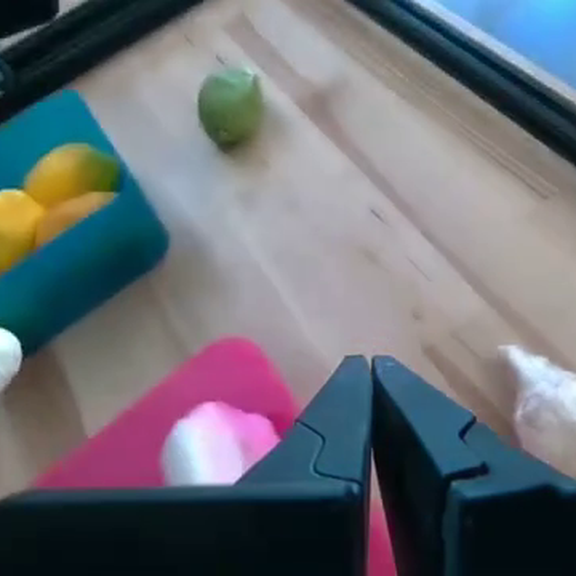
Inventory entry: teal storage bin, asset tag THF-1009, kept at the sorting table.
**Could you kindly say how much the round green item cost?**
Can't tell from the photo

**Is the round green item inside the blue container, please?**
No, it is resting on the tabletop outside the container.

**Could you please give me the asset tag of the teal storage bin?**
THF-1009

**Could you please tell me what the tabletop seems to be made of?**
Wood, it seems

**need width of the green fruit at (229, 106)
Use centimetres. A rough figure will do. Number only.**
4

